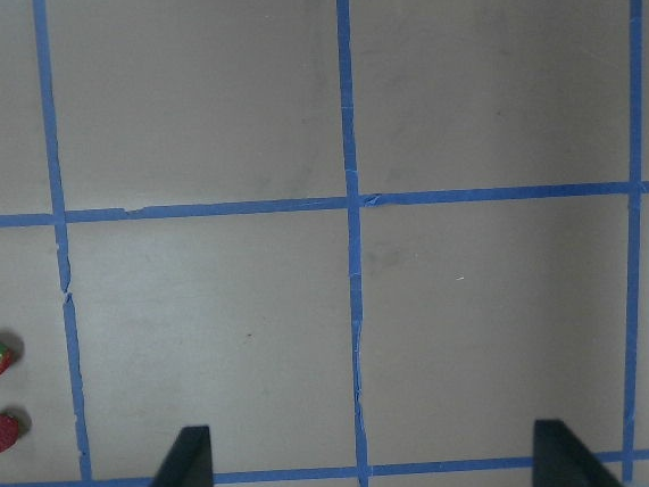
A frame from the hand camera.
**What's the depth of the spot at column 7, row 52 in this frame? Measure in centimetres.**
42.4 centimetres

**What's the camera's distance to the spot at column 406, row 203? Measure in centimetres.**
43.9 centimetres

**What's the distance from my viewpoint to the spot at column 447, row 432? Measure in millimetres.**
463 millimetres

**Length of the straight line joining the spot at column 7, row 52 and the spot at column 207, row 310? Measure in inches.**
10.3 inches

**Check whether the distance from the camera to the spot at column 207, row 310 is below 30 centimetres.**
no

